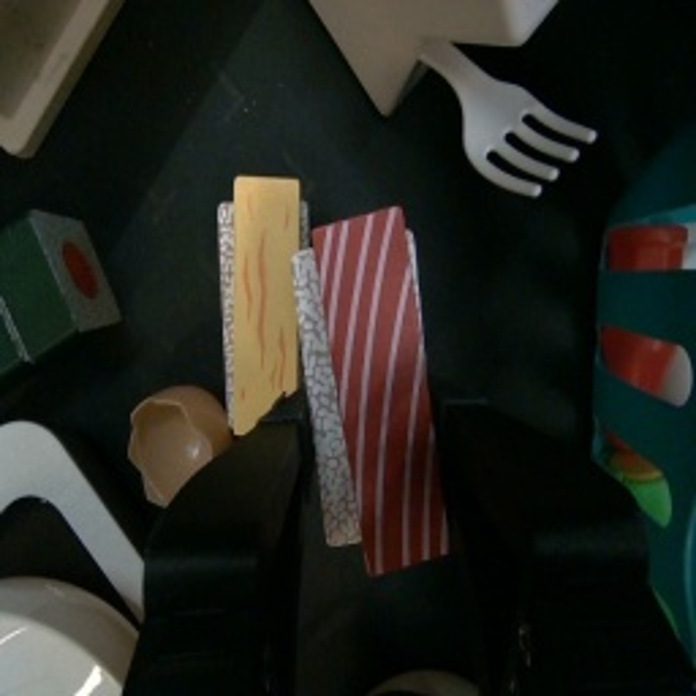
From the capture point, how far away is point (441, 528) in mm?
117

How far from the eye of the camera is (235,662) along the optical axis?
0.066 meters

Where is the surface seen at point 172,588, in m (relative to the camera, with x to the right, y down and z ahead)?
(-0.029, 0.030, 0.070)

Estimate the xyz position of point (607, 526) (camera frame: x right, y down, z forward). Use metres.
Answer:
(0.044, 0.022, 0.072)

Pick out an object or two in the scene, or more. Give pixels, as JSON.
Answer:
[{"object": "salmon sushi", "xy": [379, 381]}, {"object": "brown shell-like cup", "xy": [178, 430]}, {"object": "yellow egg sushi", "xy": [262, 294]}, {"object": "green cube", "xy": [55, 286]}, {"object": "white fork", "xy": [517, 131]}]

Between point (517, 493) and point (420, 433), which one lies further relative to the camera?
point (420, 433)

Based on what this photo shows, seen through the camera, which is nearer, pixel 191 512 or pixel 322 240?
pixel 191 512

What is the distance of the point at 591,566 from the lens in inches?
2.80

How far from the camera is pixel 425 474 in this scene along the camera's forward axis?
0.384 ft

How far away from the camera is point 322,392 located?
0.121 m

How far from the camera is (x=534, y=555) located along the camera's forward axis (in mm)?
72

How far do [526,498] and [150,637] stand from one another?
66 millimetres

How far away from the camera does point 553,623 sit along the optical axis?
68 millimetres

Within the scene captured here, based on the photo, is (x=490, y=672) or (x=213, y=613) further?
(x=490, y=672)

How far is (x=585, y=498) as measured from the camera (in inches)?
2.93

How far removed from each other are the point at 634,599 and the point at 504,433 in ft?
0.113
